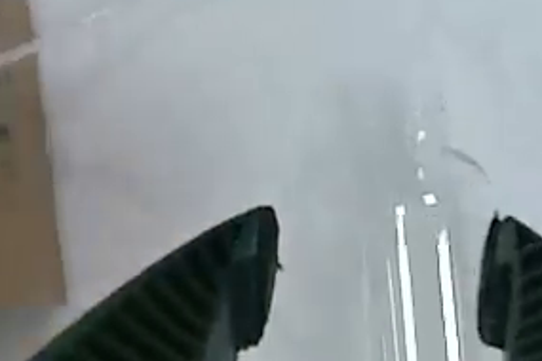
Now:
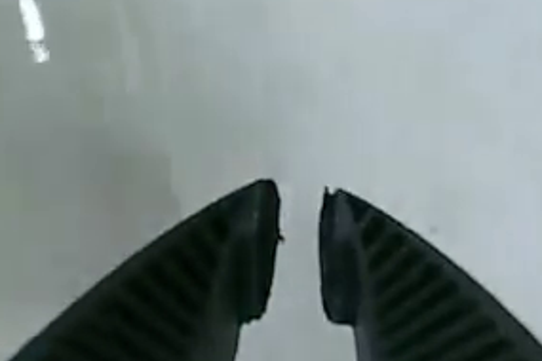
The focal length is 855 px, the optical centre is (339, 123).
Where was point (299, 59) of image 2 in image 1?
out of view
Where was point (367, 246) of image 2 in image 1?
on the gripper
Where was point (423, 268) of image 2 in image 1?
on the gripper
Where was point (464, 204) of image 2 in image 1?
out of view
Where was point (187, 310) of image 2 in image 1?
on the gripper
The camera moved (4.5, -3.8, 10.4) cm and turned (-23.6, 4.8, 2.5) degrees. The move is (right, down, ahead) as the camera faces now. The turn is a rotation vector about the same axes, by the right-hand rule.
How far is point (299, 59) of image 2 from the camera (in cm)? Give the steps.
Match in image 1: out of view, so can't triangulate
Depth ≈ 13.9 cm
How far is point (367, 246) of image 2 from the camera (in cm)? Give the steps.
Match in image 1: it moves with the camera, so can't triangulate
Depth ≈ 12.0 cm
